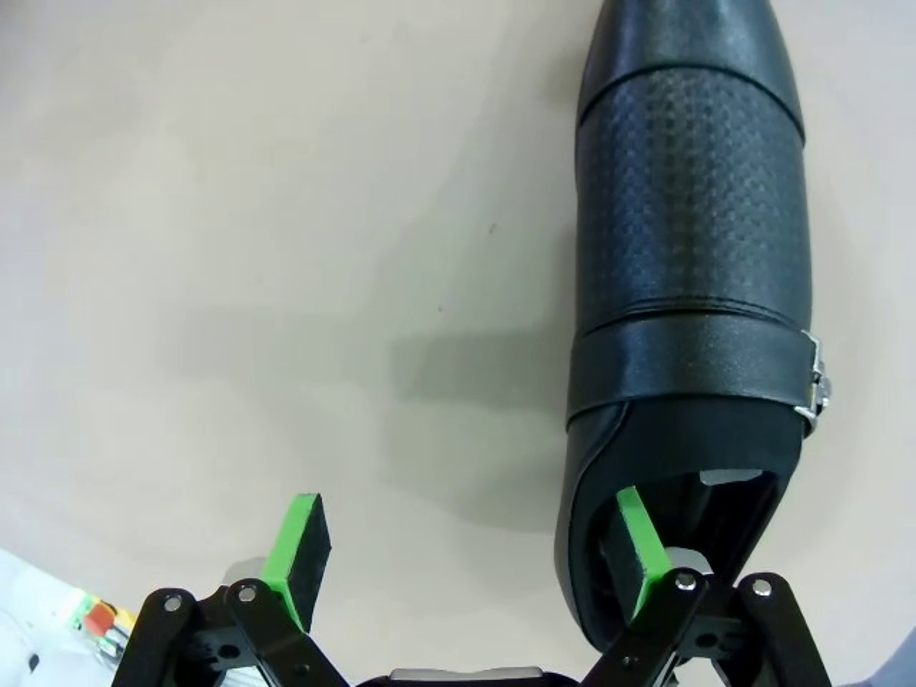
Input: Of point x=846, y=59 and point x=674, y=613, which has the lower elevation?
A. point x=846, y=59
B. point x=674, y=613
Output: A.
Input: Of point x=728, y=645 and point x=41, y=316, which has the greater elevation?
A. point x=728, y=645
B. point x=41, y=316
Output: A.
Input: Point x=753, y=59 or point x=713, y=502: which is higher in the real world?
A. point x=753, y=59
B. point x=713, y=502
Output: B.
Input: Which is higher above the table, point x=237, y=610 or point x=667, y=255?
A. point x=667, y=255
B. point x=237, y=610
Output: B.
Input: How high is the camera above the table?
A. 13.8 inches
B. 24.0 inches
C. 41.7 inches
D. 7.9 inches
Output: D.
